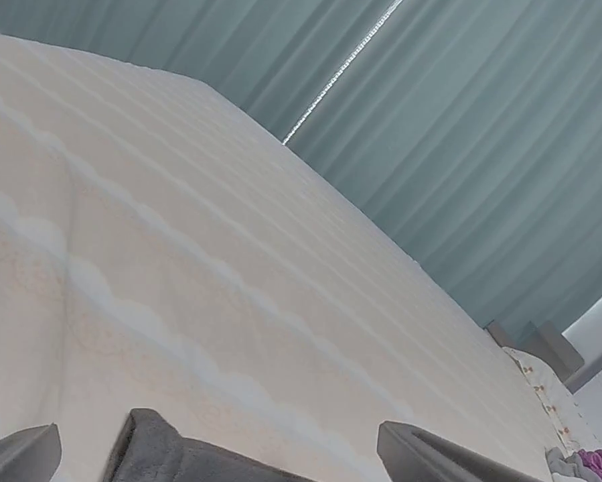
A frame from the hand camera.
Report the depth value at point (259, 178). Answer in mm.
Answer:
Looks like 483 millimeters.
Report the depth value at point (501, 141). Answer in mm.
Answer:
Looks like 1327 millimeters.
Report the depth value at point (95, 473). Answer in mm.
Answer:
Looks like 74 millimeters.
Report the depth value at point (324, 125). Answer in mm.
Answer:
Looks like 1325 millimeters.
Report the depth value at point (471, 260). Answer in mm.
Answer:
Looks like 1501 millimeters.
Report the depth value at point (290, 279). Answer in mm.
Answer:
Looks like 280 millimeters.
